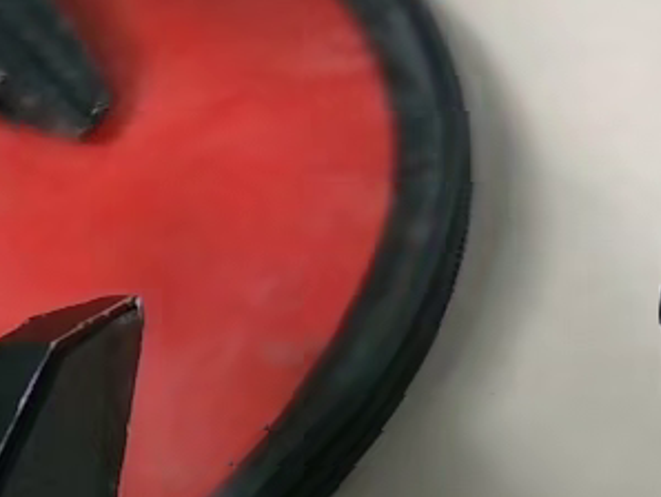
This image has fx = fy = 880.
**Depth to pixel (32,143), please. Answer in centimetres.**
Roughly 16.4 cm

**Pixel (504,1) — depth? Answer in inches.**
Roughly 7.4 in

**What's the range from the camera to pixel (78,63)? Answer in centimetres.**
Roughly 15.8 cm

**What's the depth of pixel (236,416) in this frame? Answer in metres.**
Roughly 0.139 m

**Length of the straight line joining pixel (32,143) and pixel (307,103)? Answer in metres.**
Roughly 0.053 m

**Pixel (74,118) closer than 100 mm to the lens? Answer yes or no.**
No

